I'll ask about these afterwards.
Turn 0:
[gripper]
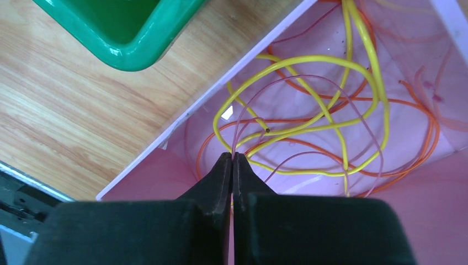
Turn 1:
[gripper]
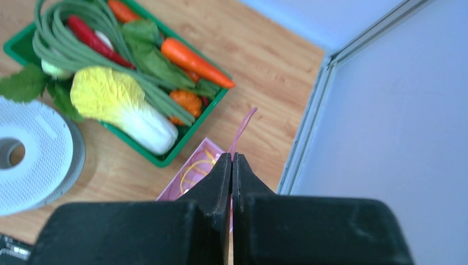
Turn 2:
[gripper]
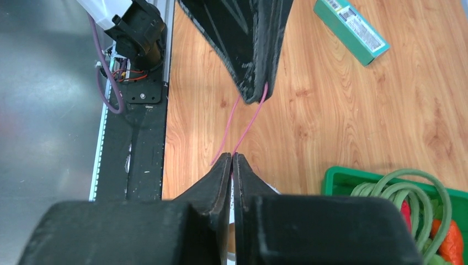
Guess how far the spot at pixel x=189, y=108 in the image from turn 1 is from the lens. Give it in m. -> 0.489
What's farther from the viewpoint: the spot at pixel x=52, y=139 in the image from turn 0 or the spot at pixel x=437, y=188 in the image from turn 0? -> spot at pixel x=52, y=139 in the image from turn 0
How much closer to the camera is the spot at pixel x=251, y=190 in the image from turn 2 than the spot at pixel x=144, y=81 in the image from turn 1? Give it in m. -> 0.368
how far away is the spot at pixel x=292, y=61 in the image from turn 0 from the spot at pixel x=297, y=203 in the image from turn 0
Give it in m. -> 0.115
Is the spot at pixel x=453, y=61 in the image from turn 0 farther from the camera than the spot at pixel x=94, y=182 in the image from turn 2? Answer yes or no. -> No.
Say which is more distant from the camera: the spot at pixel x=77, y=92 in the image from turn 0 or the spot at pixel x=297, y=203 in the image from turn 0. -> spot at pixel x=77, y=92 in the image from turn 0
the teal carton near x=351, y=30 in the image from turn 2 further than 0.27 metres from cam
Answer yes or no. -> Yes.
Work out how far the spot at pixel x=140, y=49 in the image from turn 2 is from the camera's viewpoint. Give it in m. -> 0.403
